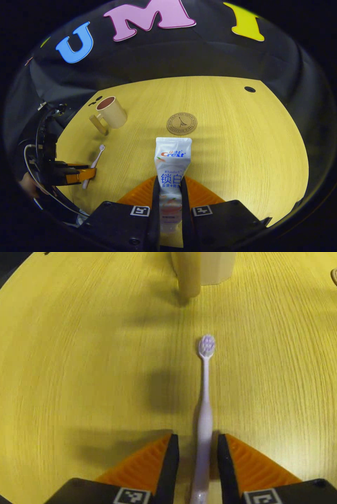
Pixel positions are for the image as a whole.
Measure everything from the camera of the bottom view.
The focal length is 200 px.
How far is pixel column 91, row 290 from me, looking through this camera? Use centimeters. 22.2 centimeters
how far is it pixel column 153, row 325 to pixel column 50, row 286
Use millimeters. 213 millimeters
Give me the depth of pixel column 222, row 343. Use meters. 0.171 meters
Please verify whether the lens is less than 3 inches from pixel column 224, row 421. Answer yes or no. no
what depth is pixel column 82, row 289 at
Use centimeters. 22.6 centimeters
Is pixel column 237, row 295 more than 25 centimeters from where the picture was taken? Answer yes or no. no
